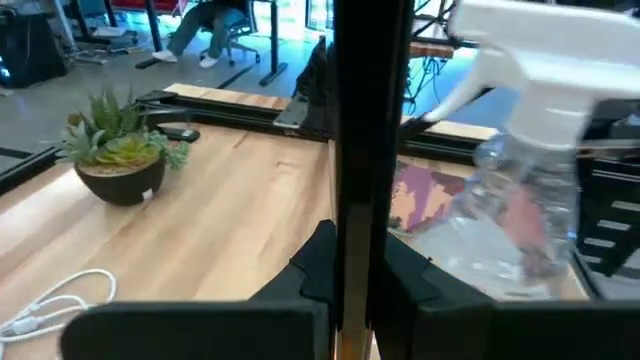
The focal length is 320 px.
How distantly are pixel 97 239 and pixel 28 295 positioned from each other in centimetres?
8.2

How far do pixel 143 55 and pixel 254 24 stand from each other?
4.326 feet

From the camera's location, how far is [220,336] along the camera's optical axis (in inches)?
1.39

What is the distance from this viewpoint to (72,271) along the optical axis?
34.4cm

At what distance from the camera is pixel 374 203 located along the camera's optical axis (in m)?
0.064

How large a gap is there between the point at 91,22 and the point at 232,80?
6.590 feet

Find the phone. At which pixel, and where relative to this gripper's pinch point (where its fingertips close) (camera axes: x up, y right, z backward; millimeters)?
(372, 120), offset (30, -1, 53)

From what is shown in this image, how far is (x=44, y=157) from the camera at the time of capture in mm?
484

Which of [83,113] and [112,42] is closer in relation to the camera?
[83,113]

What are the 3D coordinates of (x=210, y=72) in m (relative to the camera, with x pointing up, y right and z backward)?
(1.137, -1.137, -3.282)

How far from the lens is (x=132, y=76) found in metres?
3.133

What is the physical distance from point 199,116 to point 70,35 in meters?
3.960

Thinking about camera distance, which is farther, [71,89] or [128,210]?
[71,89]

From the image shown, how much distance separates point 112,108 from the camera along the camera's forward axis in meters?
0.419

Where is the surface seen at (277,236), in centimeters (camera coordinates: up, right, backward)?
(-6.5, -5.6, -40.6)

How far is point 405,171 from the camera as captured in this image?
1.683 feet

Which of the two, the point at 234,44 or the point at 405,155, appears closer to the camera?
the point at 405,155

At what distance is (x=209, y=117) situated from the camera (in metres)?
0.637
